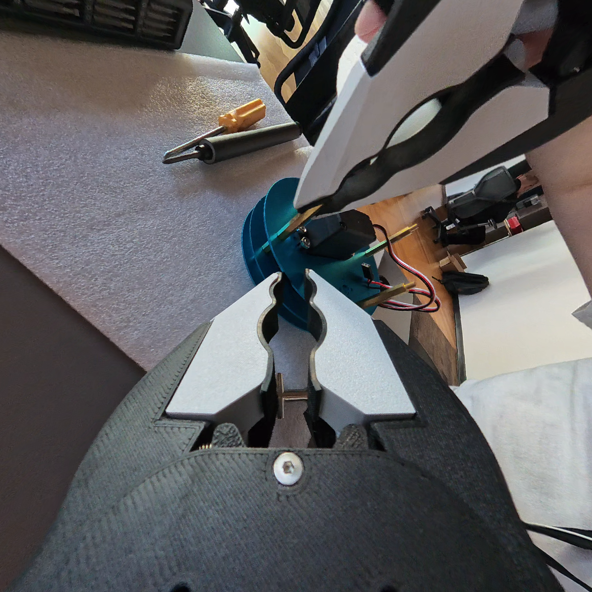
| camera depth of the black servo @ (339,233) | 15 cm |
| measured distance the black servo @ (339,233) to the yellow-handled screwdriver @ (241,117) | 15 cm |
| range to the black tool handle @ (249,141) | 21 cm |
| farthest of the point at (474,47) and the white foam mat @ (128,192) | the white foam mat @ (128,192) |
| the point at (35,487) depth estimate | 9 cm |
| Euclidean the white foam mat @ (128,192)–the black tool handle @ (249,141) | 12 cm |
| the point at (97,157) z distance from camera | 14 cm |
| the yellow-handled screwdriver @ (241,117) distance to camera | 22 cm |
